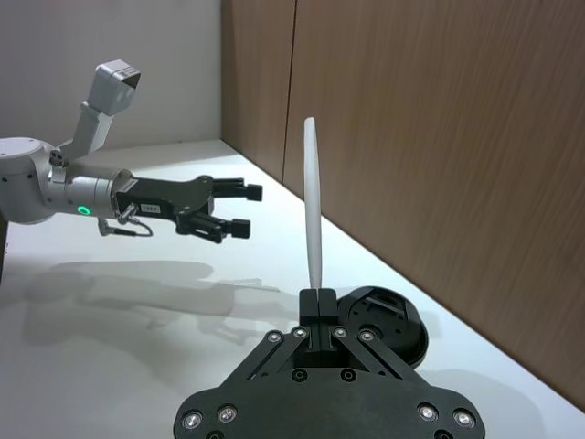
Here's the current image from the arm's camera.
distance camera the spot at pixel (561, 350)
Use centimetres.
Roughly 37.5cm
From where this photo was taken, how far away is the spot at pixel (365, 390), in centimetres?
Roughly 10.7cm
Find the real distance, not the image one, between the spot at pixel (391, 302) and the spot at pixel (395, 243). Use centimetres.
Roughly 23.5cm
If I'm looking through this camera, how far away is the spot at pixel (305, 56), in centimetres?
Roughly 65.7cm
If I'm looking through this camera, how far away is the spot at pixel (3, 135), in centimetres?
Roughly 80.2cm
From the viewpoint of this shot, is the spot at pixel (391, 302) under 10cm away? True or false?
False
